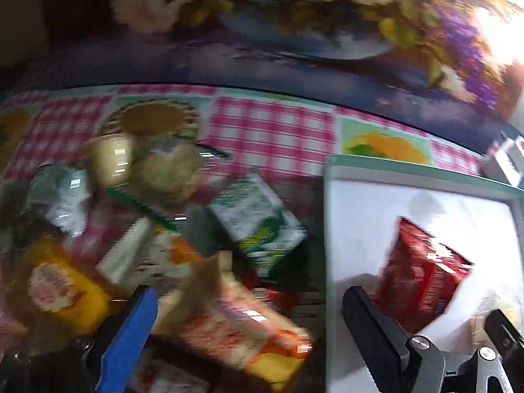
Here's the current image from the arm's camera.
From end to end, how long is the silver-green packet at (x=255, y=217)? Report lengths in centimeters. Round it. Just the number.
6
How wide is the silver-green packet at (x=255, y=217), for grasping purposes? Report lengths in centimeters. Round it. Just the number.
4
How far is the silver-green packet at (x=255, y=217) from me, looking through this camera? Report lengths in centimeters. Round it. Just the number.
18
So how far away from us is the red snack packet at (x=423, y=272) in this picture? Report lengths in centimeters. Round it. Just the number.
14
